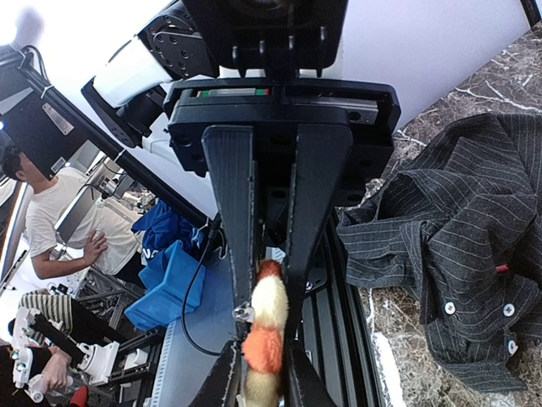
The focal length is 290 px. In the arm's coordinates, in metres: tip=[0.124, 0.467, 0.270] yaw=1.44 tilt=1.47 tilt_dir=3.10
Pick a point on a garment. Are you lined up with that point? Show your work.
Garment: at (450, 231)
Spot straight below the gripper: below the image
Gap right in the image ≈ 0.096 m
Gap up in the image ≈ 0.116 m
Image right, in the arm's axes = (cos(yaw), sin(yaw)) = (cos(1.44), sin(1.44)) = (0.130, 0.991)
Image up, in the arm's axes = (-sin(yaw), cos(yaw)) = (-0.991, 0.130)
Move = gap right · image right + gap up · image up = 0.096 · (0.130, 0.991) + 0.116 · (-0.991, 0.130) = (-0.102, 0.110) m
New position = tip + move = (0.124, 0.467) + (-0.102, 0.110) = (0.022, 0.577) m
Length of the move = √((-0.102)² + 0.110²) = 0.150 m
Lined up (within 0.02 m)? 0.150 ≥ 0.02, so no
